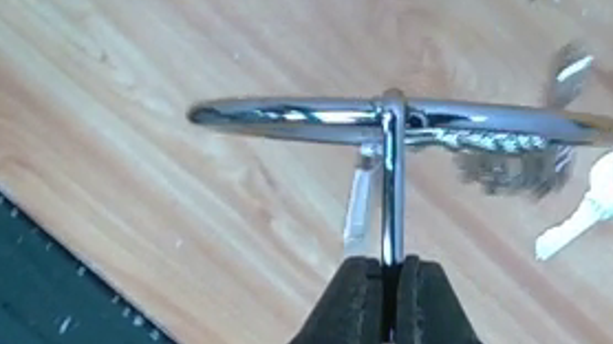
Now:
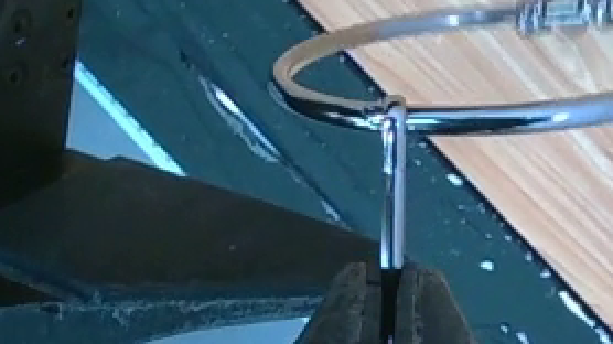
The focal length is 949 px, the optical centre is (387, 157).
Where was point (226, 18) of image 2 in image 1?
out of view
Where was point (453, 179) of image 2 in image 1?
out of view
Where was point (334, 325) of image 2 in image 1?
on the gripper
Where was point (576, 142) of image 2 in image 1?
hidden
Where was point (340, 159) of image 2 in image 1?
out of view
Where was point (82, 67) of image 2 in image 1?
out of view
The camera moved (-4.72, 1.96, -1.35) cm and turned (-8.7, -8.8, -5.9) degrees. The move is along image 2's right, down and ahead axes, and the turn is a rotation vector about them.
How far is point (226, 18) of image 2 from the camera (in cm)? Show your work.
Same point in image 1: out of view, so can't triangulate
Depth by eye ≈ 44.6 cm
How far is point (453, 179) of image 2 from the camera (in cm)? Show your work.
Same point in image 1: out of view, so can't triangulate
Depth by eye ≈ 42.9 cm
